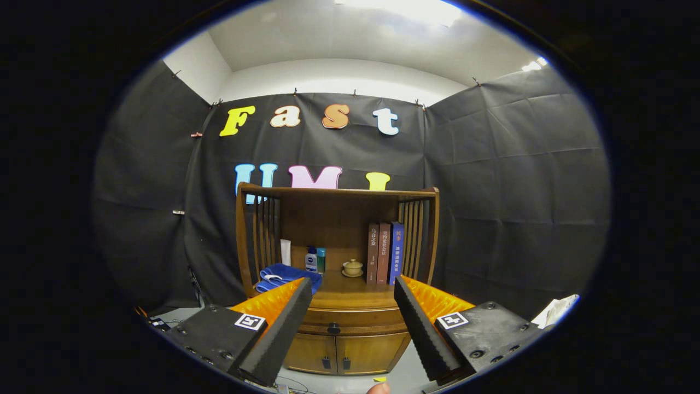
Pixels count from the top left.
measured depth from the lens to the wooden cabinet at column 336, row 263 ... 30.1 in
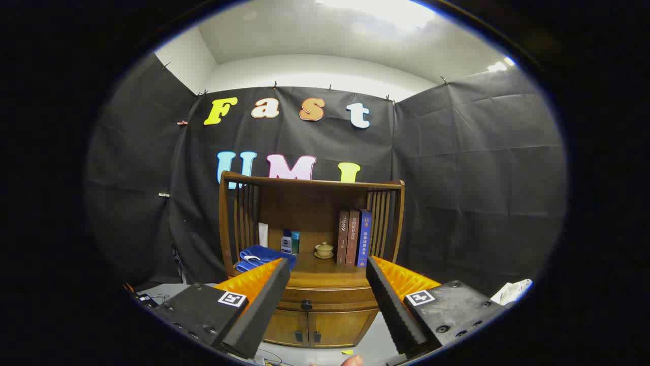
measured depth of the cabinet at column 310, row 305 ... 15.7 in
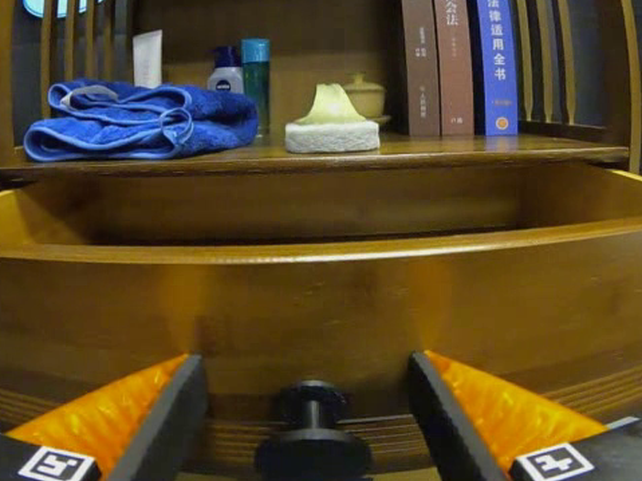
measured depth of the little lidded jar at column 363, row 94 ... 20.2 in
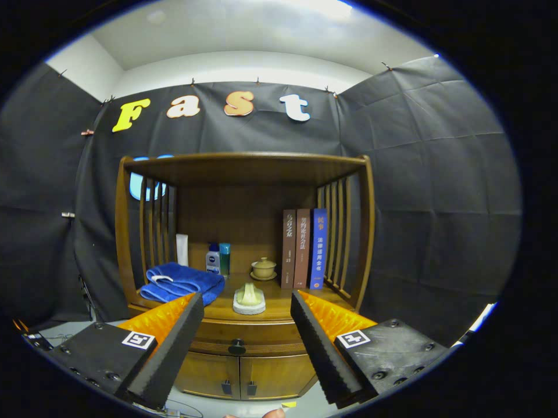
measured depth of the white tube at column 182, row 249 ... 22.6 in
